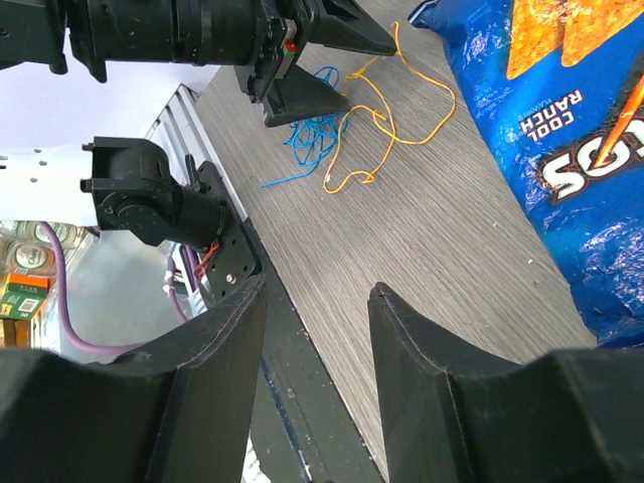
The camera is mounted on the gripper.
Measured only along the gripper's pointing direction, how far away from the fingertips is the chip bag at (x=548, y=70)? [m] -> Approximately 0.161m
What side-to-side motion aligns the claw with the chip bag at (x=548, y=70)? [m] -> Right: 0.145m
